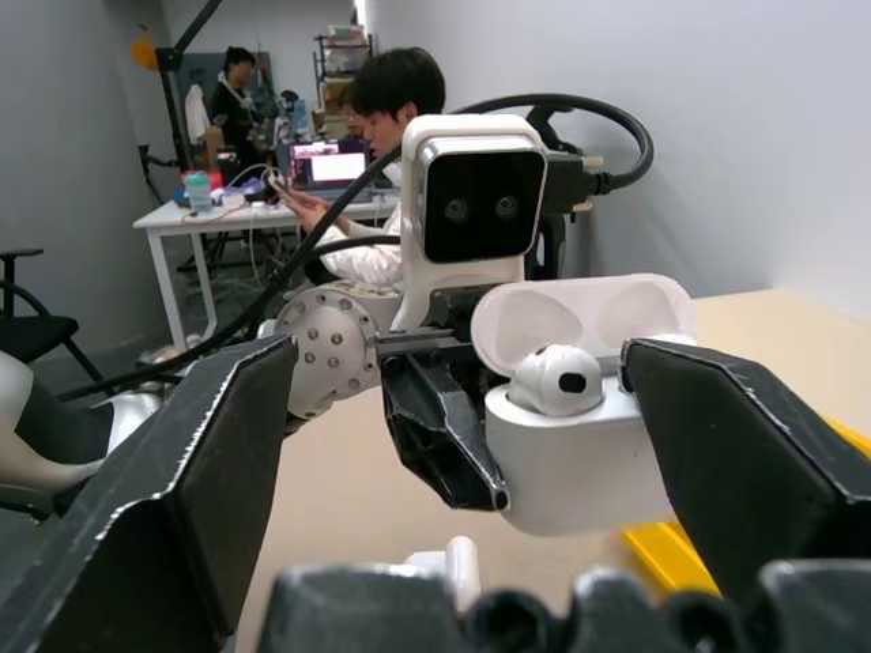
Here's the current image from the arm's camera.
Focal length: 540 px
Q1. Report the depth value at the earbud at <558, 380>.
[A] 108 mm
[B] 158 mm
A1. A

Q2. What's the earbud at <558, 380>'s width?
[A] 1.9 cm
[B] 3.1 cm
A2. A

